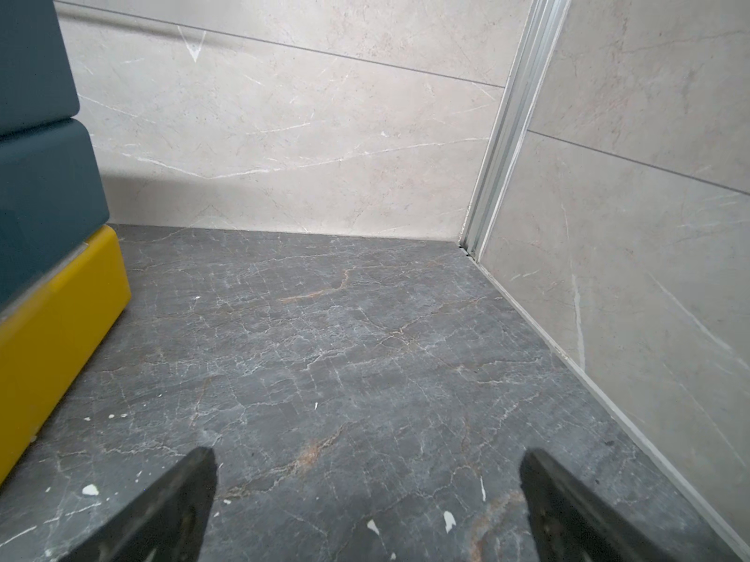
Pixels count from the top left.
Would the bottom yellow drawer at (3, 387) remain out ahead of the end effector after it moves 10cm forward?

No.

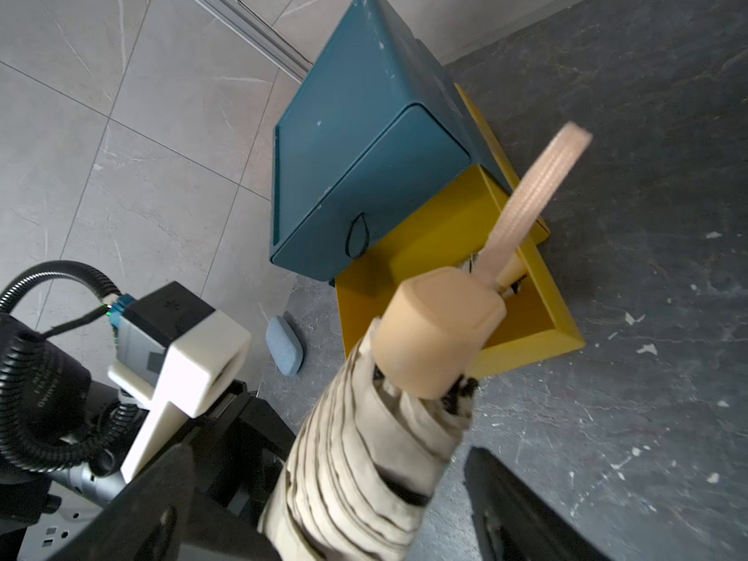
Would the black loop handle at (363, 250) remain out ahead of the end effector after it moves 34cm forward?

No.

